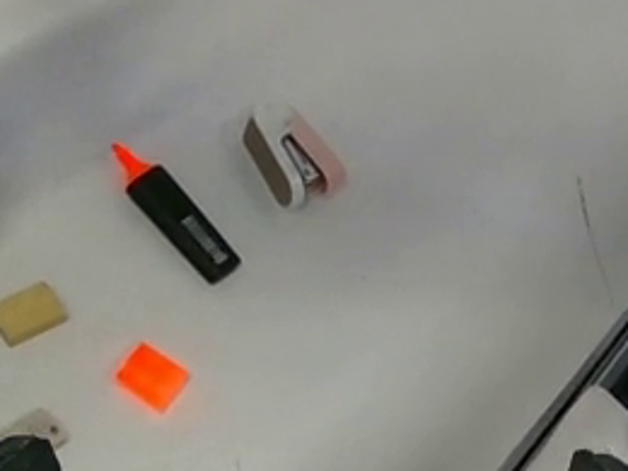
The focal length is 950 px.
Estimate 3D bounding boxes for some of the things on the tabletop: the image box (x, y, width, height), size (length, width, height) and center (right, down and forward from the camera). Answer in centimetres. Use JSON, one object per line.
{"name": "black orange highlighter", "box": [114, 143, 128, 140], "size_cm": [9.7, 2.4, 1.7], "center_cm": [-8.2, -1.2, 54.8]}

